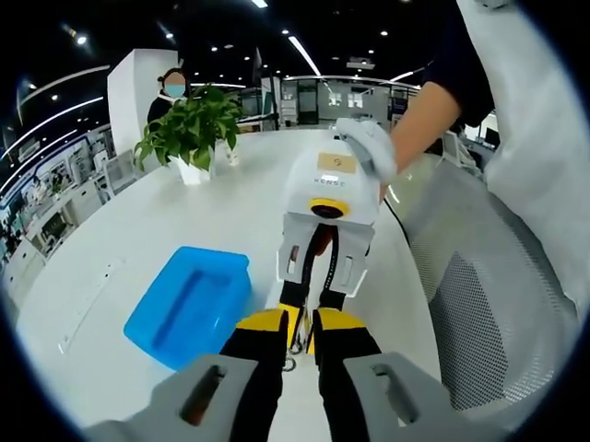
Estimate how far from the lens the spot at (x=308, y=363) is. (Unit: m)
=> 0.168
Need the farther of the spot at (x=145, y=248) and the spot at (x=337, y=201) from the camera.
=> spot at (x=145, y=248)
Tell me the distance from the viewpoint to the spot at (x=376, y=223). (Unit: m)
=> 0.376
